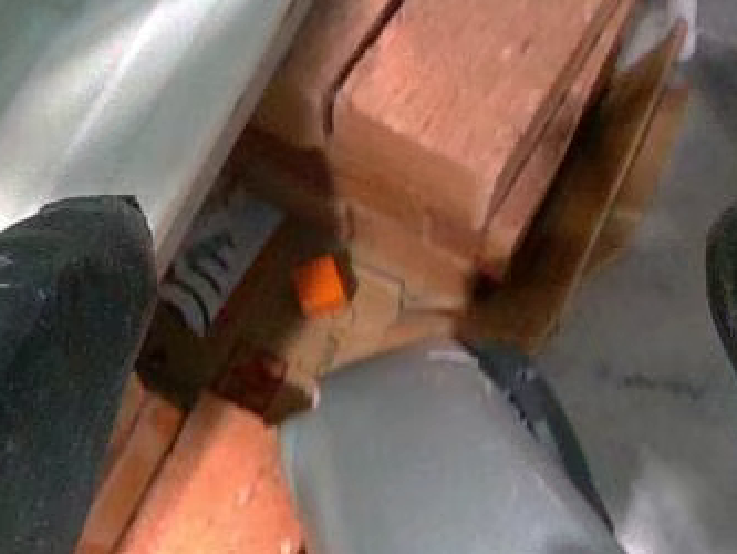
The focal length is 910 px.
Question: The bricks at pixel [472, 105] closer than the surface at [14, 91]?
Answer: no

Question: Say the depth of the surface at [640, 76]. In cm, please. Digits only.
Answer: 61.4

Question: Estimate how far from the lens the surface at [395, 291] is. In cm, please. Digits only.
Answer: 59.6

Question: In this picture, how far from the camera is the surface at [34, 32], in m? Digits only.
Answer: 0.380

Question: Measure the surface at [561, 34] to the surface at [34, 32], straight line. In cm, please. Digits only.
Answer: 25.2

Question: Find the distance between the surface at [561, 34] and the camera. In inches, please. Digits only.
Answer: 17.7

